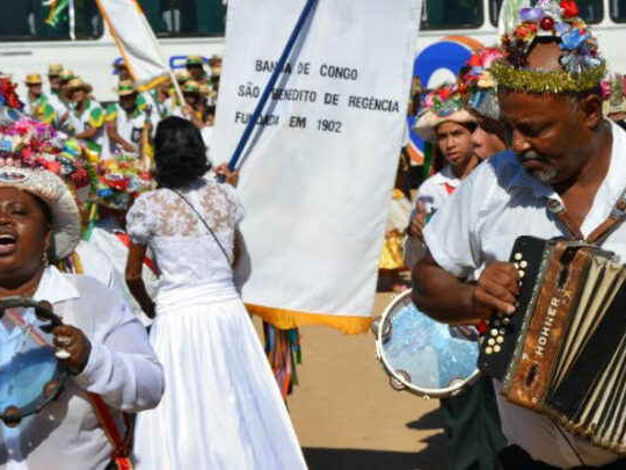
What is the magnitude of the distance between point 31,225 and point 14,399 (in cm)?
55

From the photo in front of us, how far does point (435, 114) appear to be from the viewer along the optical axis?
742 cm

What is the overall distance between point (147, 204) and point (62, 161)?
2655 mm

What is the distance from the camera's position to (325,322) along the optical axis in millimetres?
6855

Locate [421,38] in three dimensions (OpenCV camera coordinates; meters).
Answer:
(1.33, -2.41, 17.10)

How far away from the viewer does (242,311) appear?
7071 mm

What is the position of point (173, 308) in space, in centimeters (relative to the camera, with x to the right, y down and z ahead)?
(-70, 37, 697)

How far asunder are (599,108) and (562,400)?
0.80m

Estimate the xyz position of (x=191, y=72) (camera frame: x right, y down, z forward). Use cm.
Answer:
(-139, -186, 1601)

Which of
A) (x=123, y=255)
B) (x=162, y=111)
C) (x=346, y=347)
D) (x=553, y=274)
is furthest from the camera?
(x=162, y=111)

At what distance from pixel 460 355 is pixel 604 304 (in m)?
3.10

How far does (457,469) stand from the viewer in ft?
22.6

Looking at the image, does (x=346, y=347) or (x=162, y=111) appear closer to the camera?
(x=346, y=347)

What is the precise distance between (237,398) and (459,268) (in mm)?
3042

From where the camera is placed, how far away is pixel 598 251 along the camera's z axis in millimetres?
3483

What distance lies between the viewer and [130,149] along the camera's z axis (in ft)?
52.3

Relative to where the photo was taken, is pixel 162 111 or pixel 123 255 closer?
pixel 123 255

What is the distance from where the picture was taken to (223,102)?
23.0ft

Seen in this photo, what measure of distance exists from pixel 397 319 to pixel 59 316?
11.0ft

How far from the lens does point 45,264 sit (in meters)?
3.97

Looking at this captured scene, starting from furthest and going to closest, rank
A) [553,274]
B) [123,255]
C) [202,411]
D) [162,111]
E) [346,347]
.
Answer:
[162,111], [346,347], [123,255], [202,411], [553,274]

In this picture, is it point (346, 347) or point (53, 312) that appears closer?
point (53, 312)

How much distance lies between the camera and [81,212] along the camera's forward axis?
4125mm
